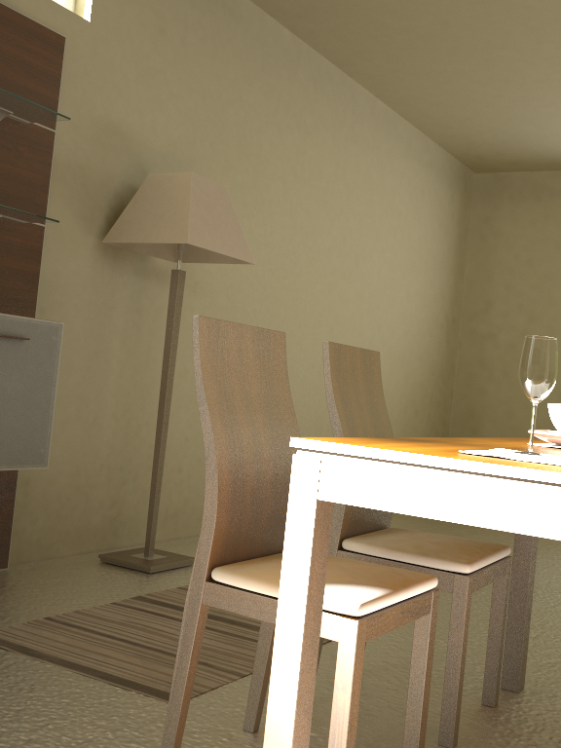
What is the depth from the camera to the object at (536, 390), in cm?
170.1
